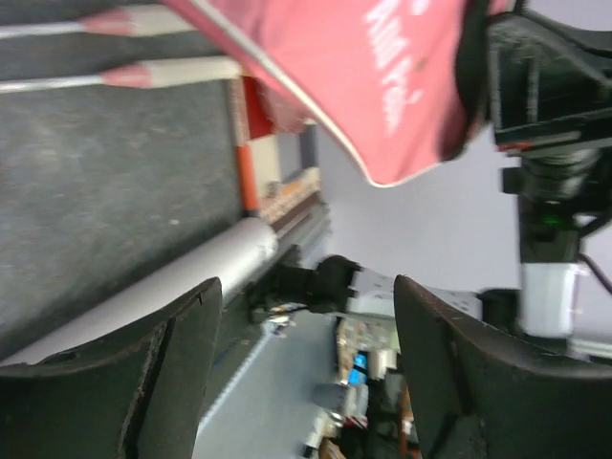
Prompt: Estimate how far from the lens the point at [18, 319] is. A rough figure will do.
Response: 0.28 meters.

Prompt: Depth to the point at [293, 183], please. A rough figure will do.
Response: 0.72 meters.

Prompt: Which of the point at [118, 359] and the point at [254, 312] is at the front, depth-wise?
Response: The point at [118, 359].

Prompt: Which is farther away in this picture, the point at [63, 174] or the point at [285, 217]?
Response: The point at [285, 217].

